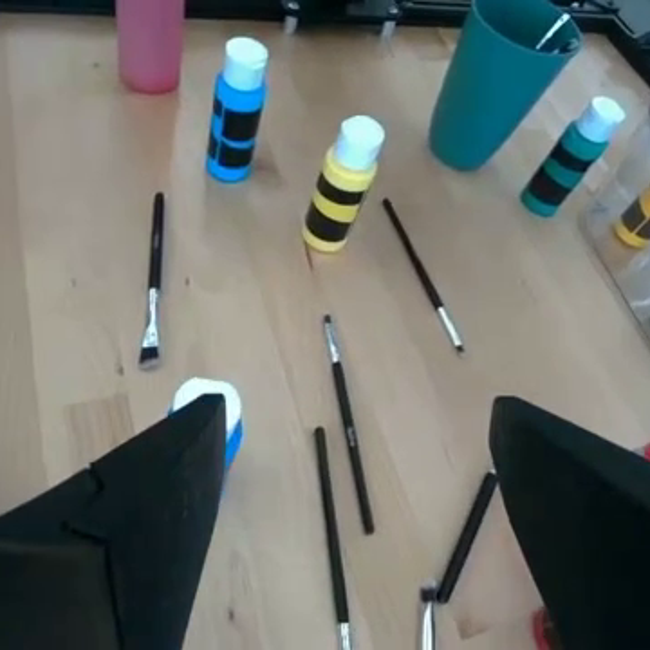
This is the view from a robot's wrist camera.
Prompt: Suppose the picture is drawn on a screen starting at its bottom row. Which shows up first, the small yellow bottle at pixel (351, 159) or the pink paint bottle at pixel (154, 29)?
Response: the small yellow bottle

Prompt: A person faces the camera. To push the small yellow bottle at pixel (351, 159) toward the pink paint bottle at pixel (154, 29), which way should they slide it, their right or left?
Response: right

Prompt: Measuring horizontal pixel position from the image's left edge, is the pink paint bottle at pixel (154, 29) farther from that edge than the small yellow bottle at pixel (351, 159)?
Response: no

